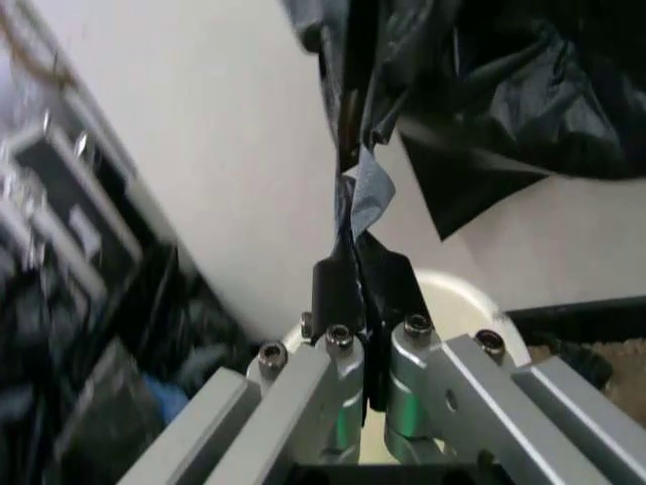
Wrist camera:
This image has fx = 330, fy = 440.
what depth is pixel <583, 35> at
Roughly 28.1 cm.
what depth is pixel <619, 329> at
Roughly 40.3 cm.
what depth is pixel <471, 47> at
Roughly 31.0 cm.
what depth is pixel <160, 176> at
Roughly 72.4 cm.
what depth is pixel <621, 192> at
Roughly 34.2 cm.
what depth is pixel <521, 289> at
Roughly 44.7 cm.
